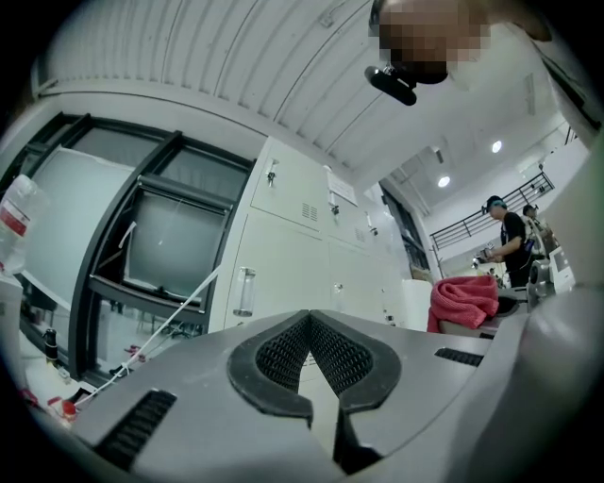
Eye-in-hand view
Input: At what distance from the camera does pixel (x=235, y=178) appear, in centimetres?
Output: 144.2 cm.
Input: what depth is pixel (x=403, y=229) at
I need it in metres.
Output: 3.442 m.
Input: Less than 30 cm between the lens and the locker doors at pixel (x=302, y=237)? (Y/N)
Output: N.
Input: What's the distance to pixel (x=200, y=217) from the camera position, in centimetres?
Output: 103.3 cm.
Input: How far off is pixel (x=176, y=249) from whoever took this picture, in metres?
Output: 0.914 m.
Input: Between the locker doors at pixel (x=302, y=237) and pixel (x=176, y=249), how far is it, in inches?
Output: 44.4 in.
